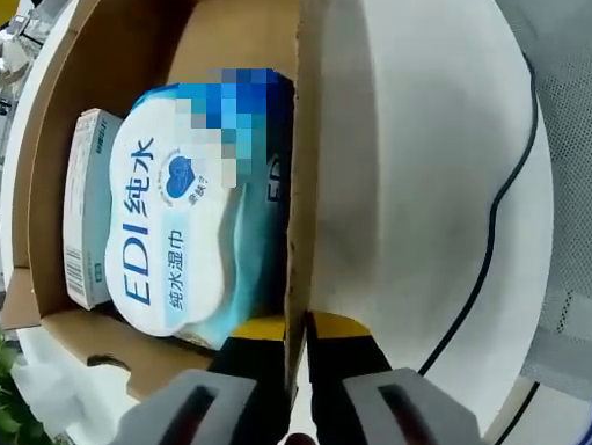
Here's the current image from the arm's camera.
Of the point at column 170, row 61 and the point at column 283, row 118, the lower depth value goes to the point at column 283, row 118.
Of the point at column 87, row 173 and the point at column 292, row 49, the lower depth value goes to the point at column 87, row 173.
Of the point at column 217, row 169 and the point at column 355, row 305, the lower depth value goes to the point at column 217, row 169.
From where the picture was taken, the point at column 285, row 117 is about 100 mm away.
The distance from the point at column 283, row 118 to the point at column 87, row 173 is 109 mm.
